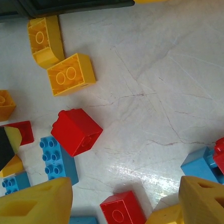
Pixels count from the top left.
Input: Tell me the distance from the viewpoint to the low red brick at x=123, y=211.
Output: Around 19.5 centimeters.
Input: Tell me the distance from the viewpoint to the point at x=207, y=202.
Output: Around 6.4 centimeters.
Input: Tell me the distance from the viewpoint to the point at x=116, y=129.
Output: Around 21.3 centimeters.
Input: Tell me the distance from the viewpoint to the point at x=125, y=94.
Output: Around 20.3 centimeters.
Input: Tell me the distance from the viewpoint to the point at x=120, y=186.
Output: Around 21.8 centimeters.
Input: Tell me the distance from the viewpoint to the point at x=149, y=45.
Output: Around 18.4 centimeters.
